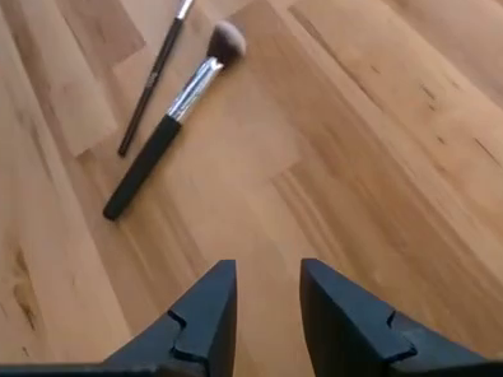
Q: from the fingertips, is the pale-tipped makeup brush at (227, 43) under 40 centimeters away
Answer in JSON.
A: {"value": true}
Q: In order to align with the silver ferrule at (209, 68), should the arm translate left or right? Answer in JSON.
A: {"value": "left"}
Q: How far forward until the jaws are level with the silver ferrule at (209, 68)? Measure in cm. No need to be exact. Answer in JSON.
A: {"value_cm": 17}
